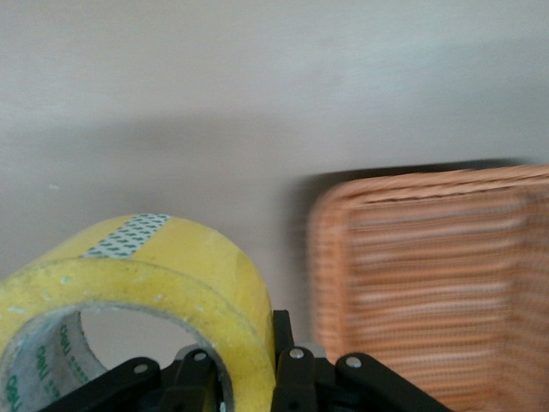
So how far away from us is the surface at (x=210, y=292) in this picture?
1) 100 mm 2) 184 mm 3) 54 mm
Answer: 1
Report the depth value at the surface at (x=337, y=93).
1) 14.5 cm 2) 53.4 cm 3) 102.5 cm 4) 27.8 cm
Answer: 4
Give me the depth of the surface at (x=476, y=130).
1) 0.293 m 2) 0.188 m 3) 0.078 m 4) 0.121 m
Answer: 1
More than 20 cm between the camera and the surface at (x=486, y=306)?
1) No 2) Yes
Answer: 2
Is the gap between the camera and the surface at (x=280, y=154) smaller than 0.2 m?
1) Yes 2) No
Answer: 2
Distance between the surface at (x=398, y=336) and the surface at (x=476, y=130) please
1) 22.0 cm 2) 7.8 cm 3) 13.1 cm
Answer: 1
